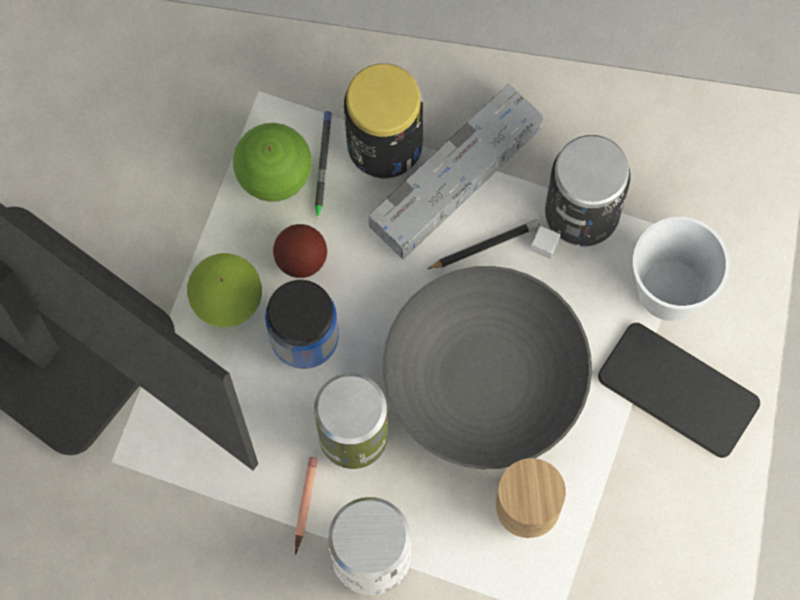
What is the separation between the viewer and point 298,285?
7.055ft

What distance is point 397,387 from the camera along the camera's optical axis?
219.2 cm

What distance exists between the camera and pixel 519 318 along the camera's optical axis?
2.227m

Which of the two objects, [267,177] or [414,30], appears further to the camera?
[414,30]

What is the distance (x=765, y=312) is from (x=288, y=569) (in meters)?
0.522

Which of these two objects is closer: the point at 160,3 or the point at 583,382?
the point at 583,382

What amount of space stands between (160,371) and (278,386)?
0.330 m

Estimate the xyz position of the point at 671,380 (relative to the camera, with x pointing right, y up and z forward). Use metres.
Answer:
(0.260, -0.077, 2.212)

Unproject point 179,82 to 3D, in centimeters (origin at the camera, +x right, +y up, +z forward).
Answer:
(-22.0, 21.7, 230.6)

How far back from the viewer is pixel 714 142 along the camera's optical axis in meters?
2.286

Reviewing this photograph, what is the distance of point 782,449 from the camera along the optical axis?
289.3 cm

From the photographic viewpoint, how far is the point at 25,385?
2.213 m

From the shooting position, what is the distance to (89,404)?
86.90 inches

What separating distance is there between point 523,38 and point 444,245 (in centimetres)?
84.5

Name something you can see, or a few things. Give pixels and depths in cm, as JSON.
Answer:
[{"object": "bowl", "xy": [487, 367], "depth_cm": 222.1}, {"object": "pen", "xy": [305, 501], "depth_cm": 218.2}]

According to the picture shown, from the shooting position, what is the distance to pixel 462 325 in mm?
2231

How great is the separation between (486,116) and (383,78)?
13.6 centimetres

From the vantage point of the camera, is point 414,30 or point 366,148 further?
point 414,30
